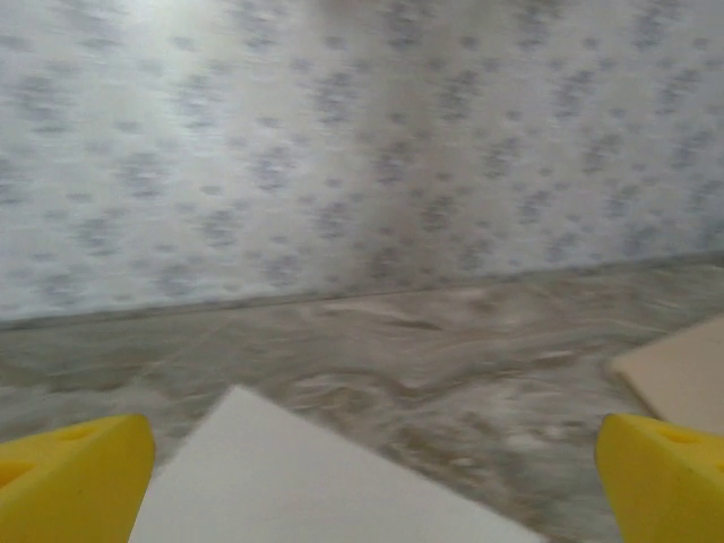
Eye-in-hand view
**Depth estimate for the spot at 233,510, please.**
34.4cm

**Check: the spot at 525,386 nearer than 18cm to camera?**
no

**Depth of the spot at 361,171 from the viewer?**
43.9cm

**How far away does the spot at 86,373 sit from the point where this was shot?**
43.0cm

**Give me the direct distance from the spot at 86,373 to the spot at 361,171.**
33.5cm

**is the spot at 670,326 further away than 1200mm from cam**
no

